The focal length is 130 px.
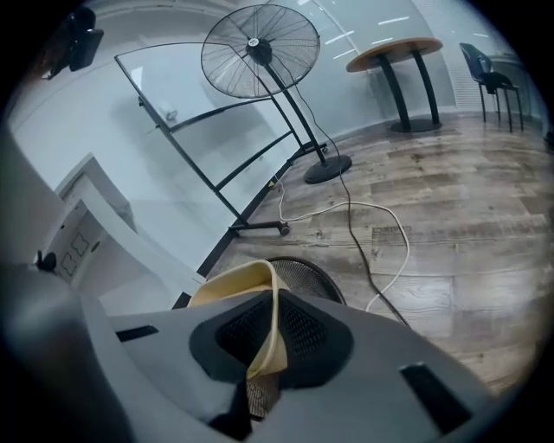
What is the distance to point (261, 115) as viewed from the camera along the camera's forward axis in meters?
1.41

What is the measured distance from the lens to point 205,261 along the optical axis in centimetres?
86.1

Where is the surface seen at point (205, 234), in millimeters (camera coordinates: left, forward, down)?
(549, 891, 102)

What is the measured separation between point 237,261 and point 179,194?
62.3cm

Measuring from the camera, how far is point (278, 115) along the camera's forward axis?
65.38 inches

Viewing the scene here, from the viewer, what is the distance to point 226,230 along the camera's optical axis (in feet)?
3.34

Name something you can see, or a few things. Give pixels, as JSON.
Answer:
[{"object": "fan", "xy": [260, 47]}, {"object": "cable", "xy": [401, 223]}]

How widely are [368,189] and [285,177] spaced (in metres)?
1.03

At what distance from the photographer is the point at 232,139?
43.31 inches

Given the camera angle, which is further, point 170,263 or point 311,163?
point 311,163

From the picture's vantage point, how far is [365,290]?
0.995ft

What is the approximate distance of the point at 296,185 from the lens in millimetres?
1115

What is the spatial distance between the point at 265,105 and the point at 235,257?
198.3 centimetres

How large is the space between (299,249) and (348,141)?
1.50 meters

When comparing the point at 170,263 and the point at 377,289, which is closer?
the point at 377,289

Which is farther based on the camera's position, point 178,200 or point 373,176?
point 178,200

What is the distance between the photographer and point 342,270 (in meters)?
0.39

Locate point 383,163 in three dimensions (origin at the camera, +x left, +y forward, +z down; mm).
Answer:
(-664, 658, -367)
